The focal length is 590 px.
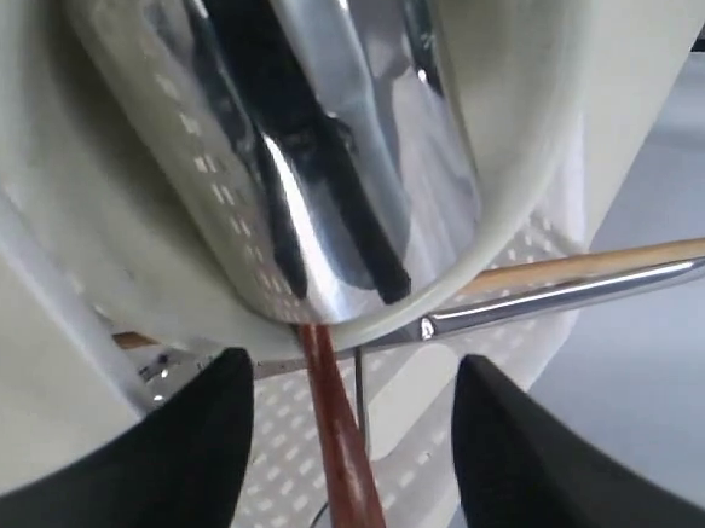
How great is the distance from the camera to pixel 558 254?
221mm

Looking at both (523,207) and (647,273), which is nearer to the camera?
(523,207)

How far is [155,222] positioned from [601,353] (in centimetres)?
64.8

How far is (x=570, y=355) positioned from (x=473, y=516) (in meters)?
0.65

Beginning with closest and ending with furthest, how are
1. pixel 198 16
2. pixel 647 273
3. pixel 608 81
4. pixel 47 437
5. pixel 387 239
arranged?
pixel 198 16 < pixel 387 239 < pixel 47 437 < pixel 647 273 < pixel 608 81

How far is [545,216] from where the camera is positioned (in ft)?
0.69

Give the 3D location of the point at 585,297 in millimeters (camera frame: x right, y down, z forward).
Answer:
(88, 13, 229)

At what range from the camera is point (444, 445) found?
0.21 metres

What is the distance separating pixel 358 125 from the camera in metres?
0.11

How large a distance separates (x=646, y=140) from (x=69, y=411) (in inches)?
29.06

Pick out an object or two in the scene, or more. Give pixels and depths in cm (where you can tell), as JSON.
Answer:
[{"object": "chopstick", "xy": [606, 261], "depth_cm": 22.6}, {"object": "cup", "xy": [305, 138], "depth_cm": 11.1}, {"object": "steel utensil", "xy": [558, 296], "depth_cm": 22.8}, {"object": "red-brown spoon handle", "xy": [340, 464]}]

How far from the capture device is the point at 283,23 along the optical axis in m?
0.10

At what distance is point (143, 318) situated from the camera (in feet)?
0.44

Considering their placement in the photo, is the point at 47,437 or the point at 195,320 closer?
the point at 195,320

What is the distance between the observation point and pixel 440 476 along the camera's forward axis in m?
0.21

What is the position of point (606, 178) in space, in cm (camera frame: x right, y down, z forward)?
(18.7, -6.3, 44.5)

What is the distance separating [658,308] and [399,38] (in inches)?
26.28

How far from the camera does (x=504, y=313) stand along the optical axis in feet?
0.75
